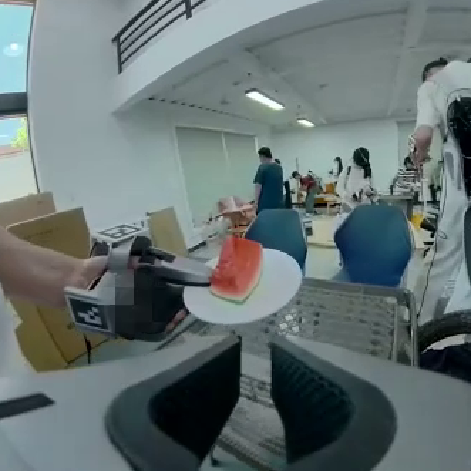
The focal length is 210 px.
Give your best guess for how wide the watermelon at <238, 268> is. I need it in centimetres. approximately 5.6 centimetres
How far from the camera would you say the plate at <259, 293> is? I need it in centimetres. approximately 24.7 centimetres
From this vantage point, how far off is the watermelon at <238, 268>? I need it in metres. approximately 0.250 metres
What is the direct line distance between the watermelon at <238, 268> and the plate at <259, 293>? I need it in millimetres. approximately 39 millimetres
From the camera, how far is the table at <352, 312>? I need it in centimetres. approximately 60.5 centimetres
